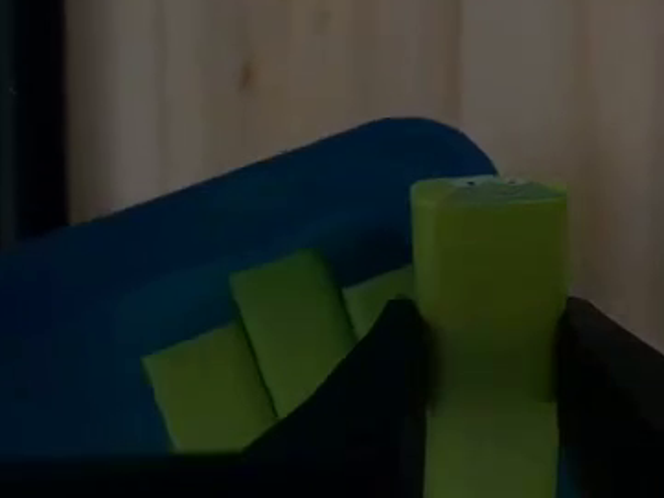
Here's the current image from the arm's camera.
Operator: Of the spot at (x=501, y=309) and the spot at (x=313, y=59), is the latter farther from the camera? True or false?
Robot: True.
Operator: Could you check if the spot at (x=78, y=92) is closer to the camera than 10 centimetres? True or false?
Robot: False.
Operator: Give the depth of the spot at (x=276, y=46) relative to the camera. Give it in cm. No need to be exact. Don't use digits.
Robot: Seventeen centimetres.
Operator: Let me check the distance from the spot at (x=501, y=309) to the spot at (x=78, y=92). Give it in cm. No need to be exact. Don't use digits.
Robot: Sixteen centimetres.
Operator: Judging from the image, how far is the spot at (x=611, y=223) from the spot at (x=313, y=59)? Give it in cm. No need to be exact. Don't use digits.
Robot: Nine centimetres.
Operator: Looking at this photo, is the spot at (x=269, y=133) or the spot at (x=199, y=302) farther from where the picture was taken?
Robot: The spot at (x=269, y=133).
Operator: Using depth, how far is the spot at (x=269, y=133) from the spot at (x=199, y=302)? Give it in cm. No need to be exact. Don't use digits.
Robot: Five centimetres.
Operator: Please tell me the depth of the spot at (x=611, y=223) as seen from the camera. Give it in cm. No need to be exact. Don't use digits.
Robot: Fourteen centimetres.
